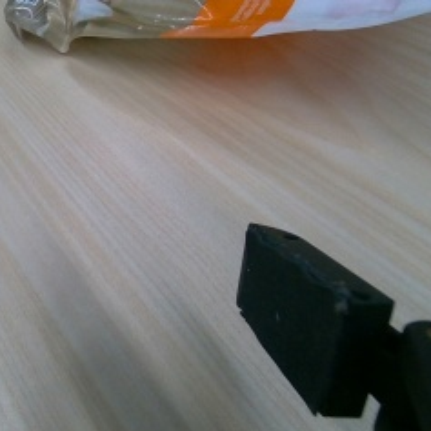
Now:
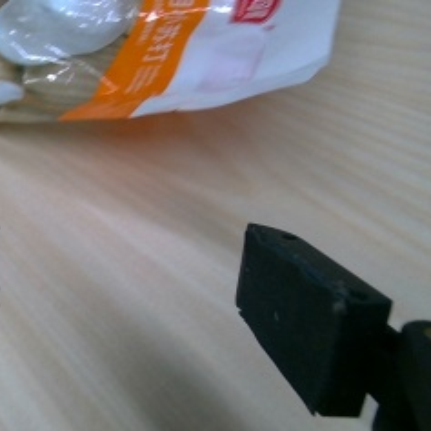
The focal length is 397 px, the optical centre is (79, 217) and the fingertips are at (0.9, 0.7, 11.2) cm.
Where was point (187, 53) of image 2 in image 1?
out of view
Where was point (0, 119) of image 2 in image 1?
[88, 34]
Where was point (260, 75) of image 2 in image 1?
[405, 7]
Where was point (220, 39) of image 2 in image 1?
out of view
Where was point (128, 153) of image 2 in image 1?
[220, 89]
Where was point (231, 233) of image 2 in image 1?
[338, 185]
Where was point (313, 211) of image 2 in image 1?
out of view
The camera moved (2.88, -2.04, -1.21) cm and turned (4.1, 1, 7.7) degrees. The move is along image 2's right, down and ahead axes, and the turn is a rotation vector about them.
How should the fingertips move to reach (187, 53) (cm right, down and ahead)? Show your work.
Match in image 1: out of view, so can't triangulate
Depth ≈ 18.3 cm
Right of the camera = (x - centre x) * depth / focal length = (187 - 79) * 18.3 / 397 = 5.0 cm
Down from the camera = (y - centre y) * depth / focal length = (53 - 217) * 18.3 / 397 = -7.6 cm
From the fingertips = (right, down, depth) - fingertips = (5.0, -7.6, 18.3) - (0.9, 0.7, 11.2) = (4.1, -8.3, 7.1) cm
Between the fingers? no
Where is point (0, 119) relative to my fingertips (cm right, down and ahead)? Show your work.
Match in image 1: (88, 34)
Lens distortion: small
Without the rotation = (88, 34) rotated by (-4.1, -1, -7.7) degrees = (59, 68)
Parallax in x = 59 - 0 = 59 px
Pixels from centre = 59 - 79 = -20 px
Depth = (focal length * move right - pixels from centre * move ahead) / parallax = (397 * 2.88 - (-20) * (-1.21)) / 59 = (1143.36 - 24.2) / 59 = 1119.16 / 59 = 19.0 cm
Right of the camera = (x - centre x) * depth / focal length = (0 - 79) * 19.0 / 397 = -3.8 cm
Down from the camera = (y - centre y) * depth / focal length = (119 - 217) * 19.0 / 397 = -4.7 cm
From the fingertips = (right, down, depth) - fingertips = (-3.8, -4.7, 19.0) - (0.9, 0.7, 11.2) = (-4.7, -5.4, 7.8) cm
Between the fingers? no
